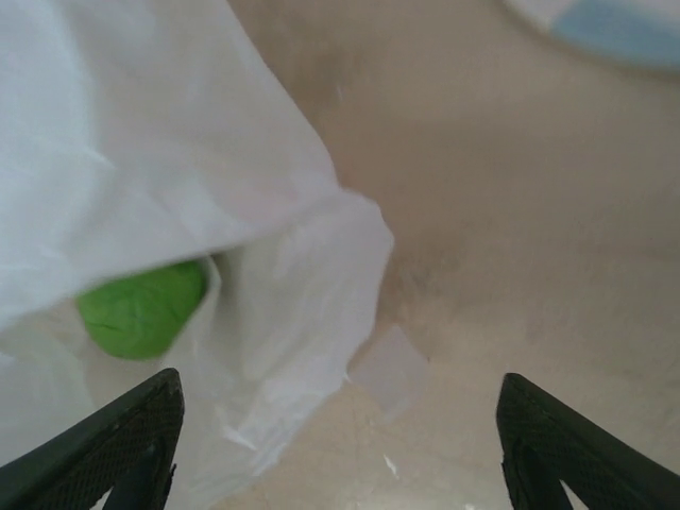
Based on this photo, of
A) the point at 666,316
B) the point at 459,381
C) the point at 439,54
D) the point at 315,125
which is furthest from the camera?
the point at 315,125

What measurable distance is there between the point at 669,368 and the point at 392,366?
105 millimetres

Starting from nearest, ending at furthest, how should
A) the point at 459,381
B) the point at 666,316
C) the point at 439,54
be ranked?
the point at 666,316 → the point at 459,381 → the point at 439,54

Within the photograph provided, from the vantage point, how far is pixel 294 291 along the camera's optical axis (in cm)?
22.7

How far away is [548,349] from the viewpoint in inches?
6.46

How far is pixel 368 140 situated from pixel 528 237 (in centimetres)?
10.0

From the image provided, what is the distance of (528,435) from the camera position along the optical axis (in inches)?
3.23

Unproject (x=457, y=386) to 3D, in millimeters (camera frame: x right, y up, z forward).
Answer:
(52, -58, 180)

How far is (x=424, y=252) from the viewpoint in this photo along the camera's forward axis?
20.0cm

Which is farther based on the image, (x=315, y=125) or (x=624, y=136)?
(x=315, y=125)

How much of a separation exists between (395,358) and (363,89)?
0.486 feet

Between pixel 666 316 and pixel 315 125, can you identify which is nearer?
pixel 666 316

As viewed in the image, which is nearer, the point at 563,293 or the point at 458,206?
the point at 563,293

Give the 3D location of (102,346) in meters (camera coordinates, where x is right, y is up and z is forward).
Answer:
(-0.129, -0.052, 0.227)

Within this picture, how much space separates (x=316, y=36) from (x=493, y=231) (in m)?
0.17

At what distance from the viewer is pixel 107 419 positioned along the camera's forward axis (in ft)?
0.24

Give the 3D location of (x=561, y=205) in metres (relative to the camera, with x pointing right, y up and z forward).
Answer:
(0.092, 0.019, 0.171)

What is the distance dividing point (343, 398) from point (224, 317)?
0.09 m

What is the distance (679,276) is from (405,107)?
0.461ft

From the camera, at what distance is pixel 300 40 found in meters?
0.27

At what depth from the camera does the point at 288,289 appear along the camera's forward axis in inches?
9.01

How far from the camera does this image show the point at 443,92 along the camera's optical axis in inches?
8.23

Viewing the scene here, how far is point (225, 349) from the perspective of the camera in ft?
0.80
